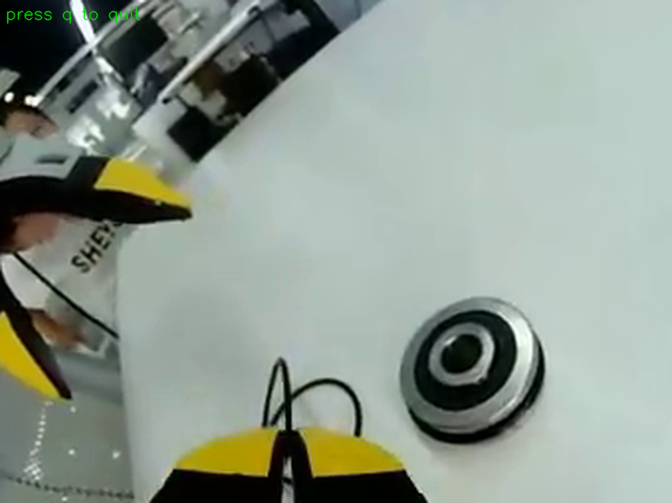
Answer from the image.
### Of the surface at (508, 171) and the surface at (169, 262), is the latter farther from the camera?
yes

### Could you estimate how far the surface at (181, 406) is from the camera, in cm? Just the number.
20.0

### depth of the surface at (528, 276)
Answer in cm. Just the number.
13.9

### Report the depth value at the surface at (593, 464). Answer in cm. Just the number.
8.5

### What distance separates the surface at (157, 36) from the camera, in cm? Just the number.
273.1

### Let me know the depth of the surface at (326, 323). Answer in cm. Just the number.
18.4

